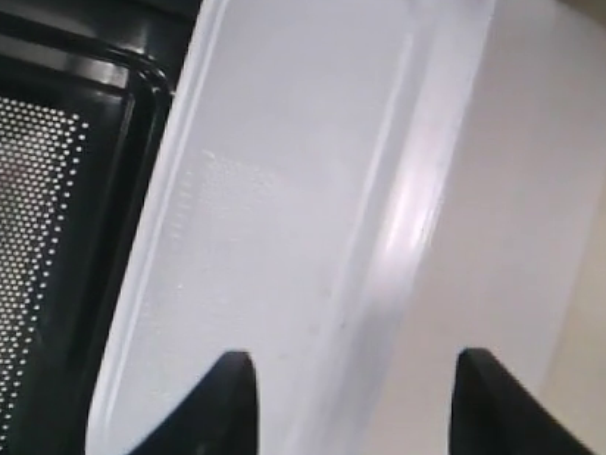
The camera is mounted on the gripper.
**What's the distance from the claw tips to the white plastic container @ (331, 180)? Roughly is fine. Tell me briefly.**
The gap between the jaw tips and the white plastic container @ (331, 180) is about 0.06 m.

